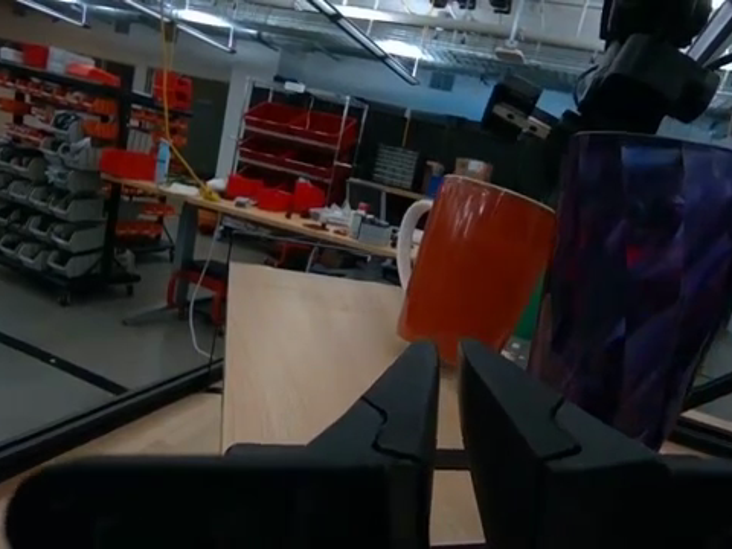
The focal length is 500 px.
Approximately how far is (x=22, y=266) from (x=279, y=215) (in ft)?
6.386

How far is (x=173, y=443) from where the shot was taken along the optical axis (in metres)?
0.467

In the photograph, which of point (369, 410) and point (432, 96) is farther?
point (432, 96)

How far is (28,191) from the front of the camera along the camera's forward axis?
11.794 ft

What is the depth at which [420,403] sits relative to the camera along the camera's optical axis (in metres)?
0.072

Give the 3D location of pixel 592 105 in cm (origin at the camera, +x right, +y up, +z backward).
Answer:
(16.8, 12.5, -35.3)

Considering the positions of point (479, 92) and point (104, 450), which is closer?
point (104, 450)

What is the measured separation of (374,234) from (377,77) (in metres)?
3.155

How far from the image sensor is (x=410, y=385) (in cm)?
7.9

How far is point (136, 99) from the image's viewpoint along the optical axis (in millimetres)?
3513

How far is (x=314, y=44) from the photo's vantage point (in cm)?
538.6

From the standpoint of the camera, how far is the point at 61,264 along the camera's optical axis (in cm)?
354.7

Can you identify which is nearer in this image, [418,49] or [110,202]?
[110,202]

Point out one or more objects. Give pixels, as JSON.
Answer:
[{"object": "purple tumbler", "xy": [651, 282]}]

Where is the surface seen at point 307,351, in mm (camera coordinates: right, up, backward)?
(-38, -50, -328)

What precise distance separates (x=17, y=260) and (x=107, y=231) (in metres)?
0.621

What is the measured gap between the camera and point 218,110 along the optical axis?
5.253 meters

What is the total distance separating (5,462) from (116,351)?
2678 mm
